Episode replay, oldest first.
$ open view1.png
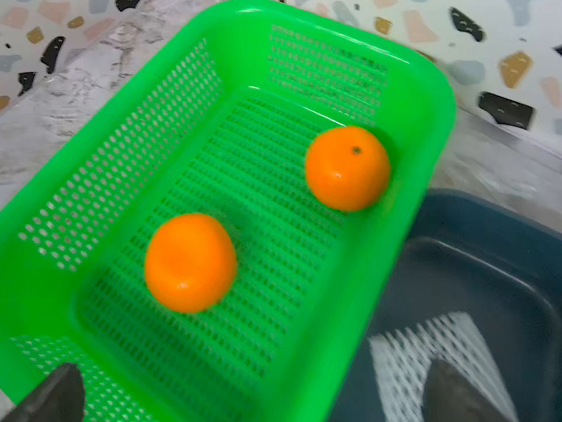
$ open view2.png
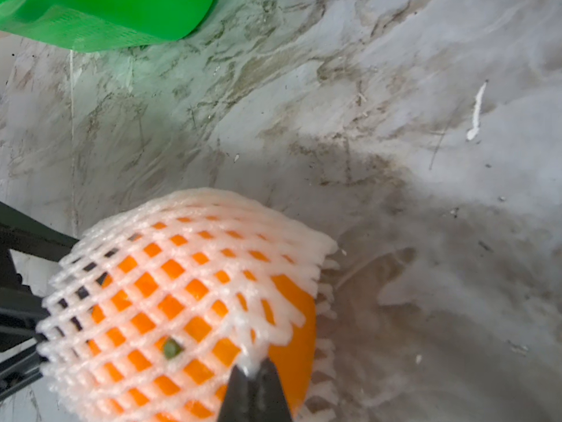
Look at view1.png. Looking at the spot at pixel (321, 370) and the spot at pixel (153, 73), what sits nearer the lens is the spot at pixel (321, 370).
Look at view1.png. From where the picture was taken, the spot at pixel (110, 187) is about 0.350 m away.
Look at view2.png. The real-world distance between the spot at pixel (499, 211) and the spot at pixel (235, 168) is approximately 0.118 m.
